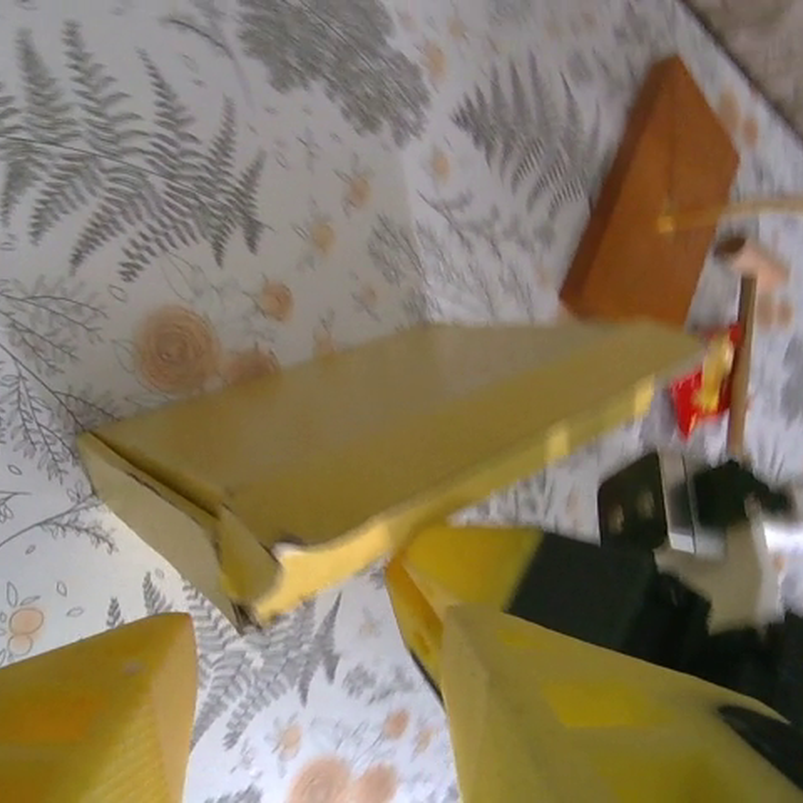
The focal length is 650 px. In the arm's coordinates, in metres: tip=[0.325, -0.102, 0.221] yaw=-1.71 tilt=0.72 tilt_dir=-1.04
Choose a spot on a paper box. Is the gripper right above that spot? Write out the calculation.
Paper box: at (271, 485)
Where the gripper would land: (31, 478)
Error right in the picture ≈ 0.034 m
Error up in the picture ≈ 0.011 m
Picture right, in the arm's axes = (cos(yaw), sin(yaw)) = (cos(-1.71), sin(-1.71)) = (-0.139, -0.990)
Picture up, in the arm's axes = (-sin(yaw), cos(yaw)) = (0.990, -0.139)
Move = error right × picture right + error up × picture up = 0.034 × (-0.139, -0.990) + 0.011 × (0.990, -0.139) = (0.006, -0.035) m
Target = tip + move = (0.325, -0.102) + (0.006, -0.035) = (0.331, -0.137) m
Length of the move = √(0.006² + (-0.035)²) = 0.036 m
Lined up (within 0.02 m)? 0.036 ≥ 0.02, so no
